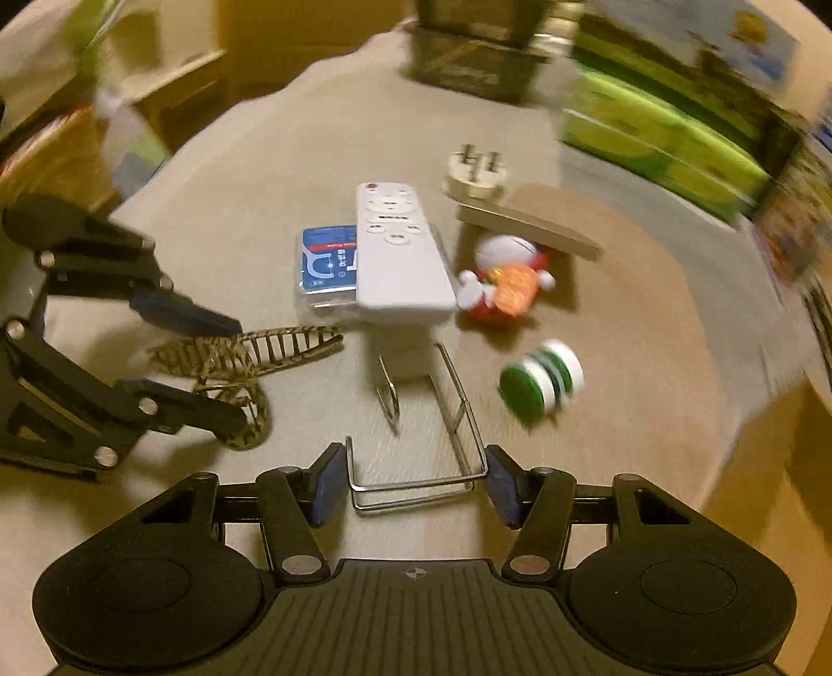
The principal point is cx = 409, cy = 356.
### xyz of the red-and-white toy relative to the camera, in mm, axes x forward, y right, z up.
(181, 47, 40)

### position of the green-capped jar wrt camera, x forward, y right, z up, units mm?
(159, 54, -10)

